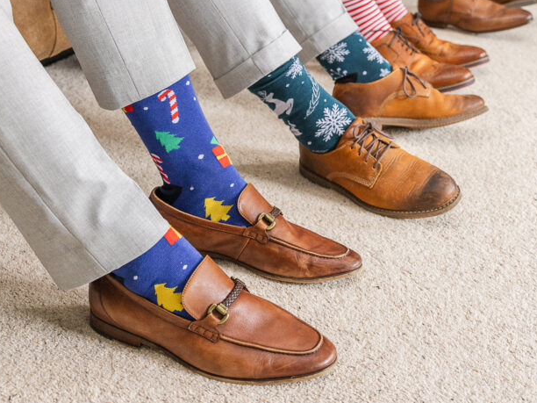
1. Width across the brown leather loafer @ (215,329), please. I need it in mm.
111
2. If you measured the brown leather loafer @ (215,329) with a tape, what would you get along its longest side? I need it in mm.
277
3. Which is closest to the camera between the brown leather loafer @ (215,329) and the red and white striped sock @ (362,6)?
brown leather loafer
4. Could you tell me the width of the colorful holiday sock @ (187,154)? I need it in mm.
78
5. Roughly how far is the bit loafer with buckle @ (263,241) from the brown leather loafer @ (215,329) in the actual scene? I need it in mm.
158
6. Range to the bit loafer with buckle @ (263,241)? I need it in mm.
1125
